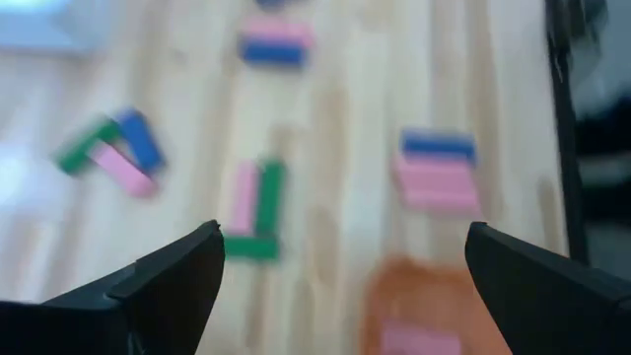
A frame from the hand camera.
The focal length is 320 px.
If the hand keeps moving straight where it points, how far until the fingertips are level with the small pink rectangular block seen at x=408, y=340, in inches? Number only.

5.5

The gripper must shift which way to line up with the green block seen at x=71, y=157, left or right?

left

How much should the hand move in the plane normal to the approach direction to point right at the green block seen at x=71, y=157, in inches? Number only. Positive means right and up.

(-11.2, -1.6)

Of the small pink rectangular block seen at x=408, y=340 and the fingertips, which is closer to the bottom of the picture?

the small pink rectangular block seen at x=408, y=340

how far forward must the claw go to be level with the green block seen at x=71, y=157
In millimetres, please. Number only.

241

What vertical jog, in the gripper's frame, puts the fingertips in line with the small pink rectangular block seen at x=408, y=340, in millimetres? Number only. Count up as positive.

-195

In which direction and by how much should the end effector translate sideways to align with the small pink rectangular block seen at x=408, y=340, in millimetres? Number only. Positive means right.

77

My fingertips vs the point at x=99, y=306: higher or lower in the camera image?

higher

